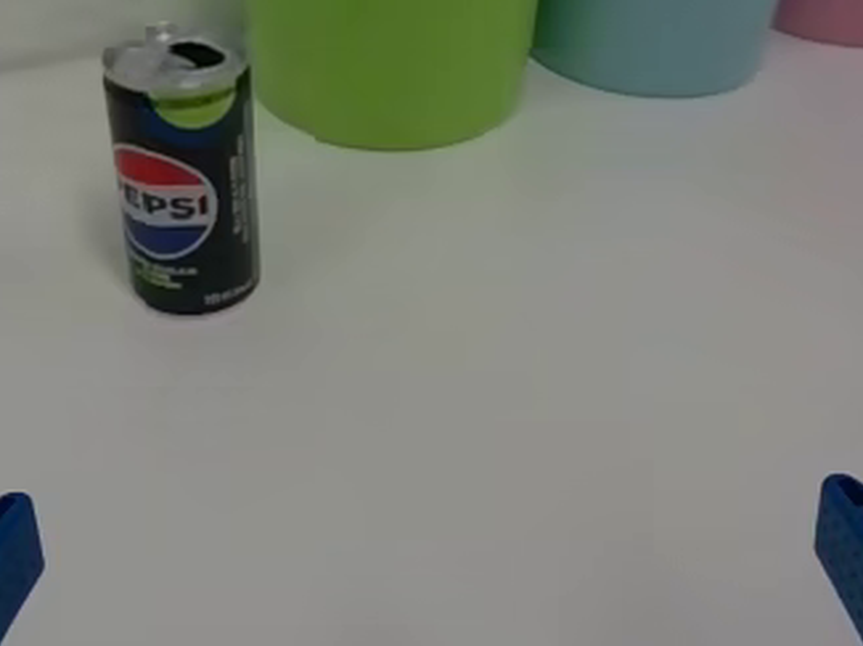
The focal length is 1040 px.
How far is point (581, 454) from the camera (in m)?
0.348
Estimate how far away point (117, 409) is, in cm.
35.9
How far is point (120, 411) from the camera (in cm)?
35.8
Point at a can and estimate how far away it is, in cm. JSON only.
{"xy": [178, 125], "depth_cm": 35.5}
